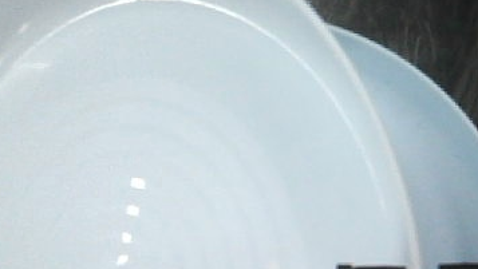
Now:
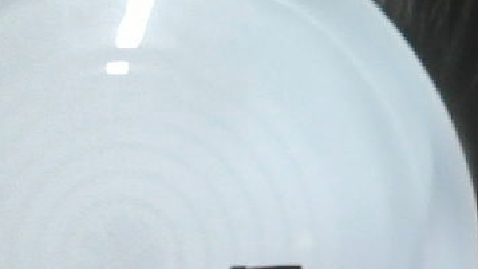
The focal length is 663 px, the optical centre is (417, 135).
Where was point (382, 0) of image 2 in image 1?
[457, 96]
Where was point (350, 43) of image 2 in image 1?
[429, 130]
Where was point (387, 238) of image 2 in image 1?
out of view
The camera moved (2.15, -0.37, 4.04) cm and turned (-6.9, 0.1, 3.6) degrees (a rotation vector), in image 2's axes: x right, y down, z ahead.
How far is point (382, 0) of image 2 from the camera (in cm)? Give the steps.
In image 1: (457, 96)
Lens distortion: small
Without the rotation = (457, 96) rotated by (6.9, -0.1, -3.6) degrees = (451, 13)
Shift in x = 451 - 382 = 69 px
Pixels from centre = 451 - 417 = 34 px
Depth = (focal length * move right - pixels from centre * move ahead) / shift = (663 * 2.15 - 34 * 4.04) / 69 = (1425.45 - 137.36) / 69 = 1288.09 / 69 = 18.7 cm
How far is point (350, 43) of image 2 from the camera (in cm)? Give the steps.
In image 1: (429, 130)
Lens distortion: small
Without the rotation = (429, 130) rotated by (6.9, -0.1, -3.6) degrees = (425, 49)
Shift in x = 425 - 350 = 75 px
Pixels from centre = 425 - 417 = 8 px
Depth = (focal length * move right - pixels from centre * move ahead) / shift = (663 * 2.15 - 8 * 4.04) / 75 = (1425.45 - 32.32) / 75 = 1393.13 / 75 = 18.6 cm
